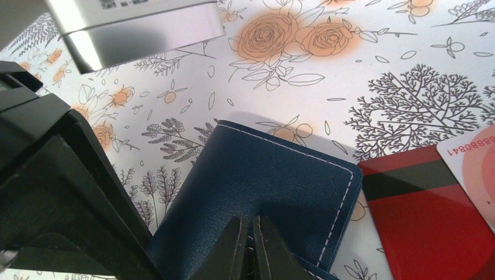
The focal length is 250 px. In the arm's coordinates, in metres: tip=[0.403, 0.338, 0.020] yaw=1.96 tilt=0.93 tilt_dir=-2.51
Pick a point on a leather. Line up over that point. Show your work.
Leather: pixel (258, 175)
Going straight down, the gripper lands at: (257, 232)
Gap right in the image: about 0.000 m
Gap up in the image: about 0.024 m
Image right, in the arm's axes = (cos(yaw), sin(yaw)) = (cos(1.96), sin(1.96)) = (-0.379, 0.925)
Image up, in the arm's axes = (-sin(yaw), cos(yaw)) = (-0.925, -0.379)
Move = gap right * image right + gap up * image up = 0.000 * (-0.379, 0.925) + 0.024 * (-0.925, -0.379) = (-0.022, -0.009) m
New position = tip + move = (0.403, 0.338) + (-0.022, -0.009) = (0.381, 0.329) m
Distance to move = sqrt((-0.022)^2 + (-0.009)^2) = 0.024 m
Lined up to begin with (within 0.02 m)? 0.024 >= 0.02, so no
